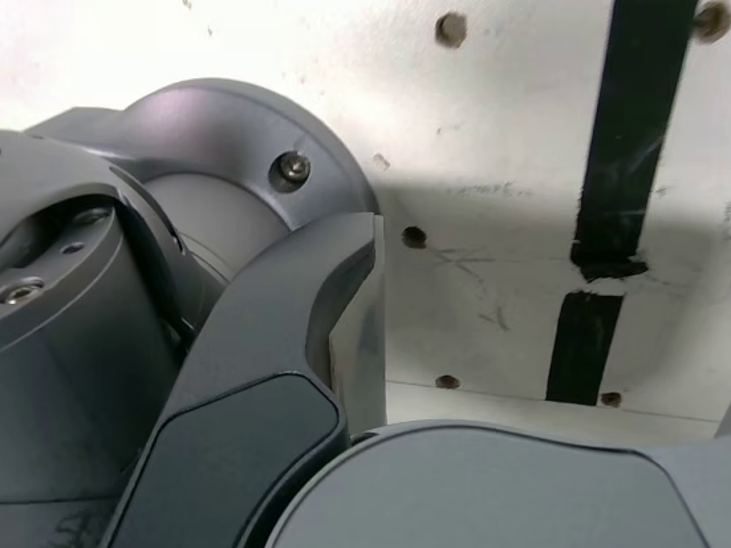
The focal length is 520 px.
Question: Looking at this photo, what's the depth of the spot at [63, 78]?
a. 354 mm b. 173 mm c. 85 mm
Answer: b

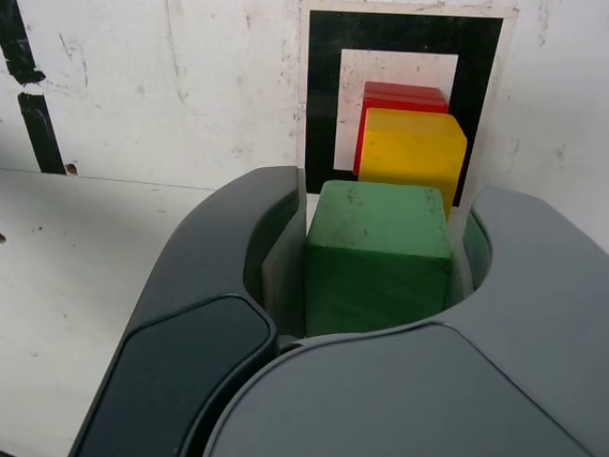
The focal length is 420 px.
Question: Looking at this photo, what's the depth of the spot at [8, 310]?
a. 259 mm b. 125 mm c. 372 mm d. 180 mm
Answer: c

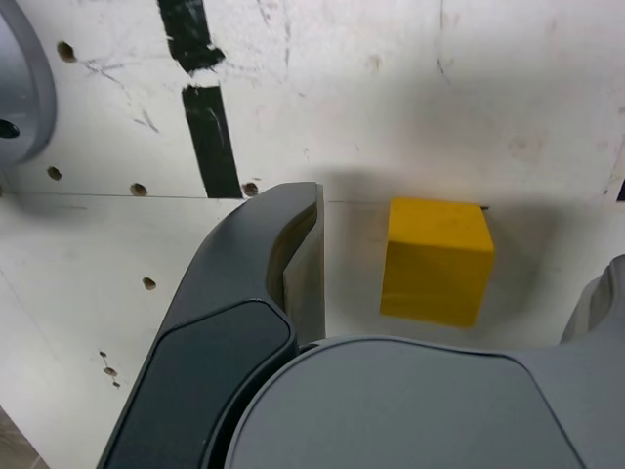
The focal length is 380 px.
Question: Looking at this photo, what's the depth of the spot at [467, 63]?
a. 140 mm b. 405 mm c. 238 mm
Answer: a

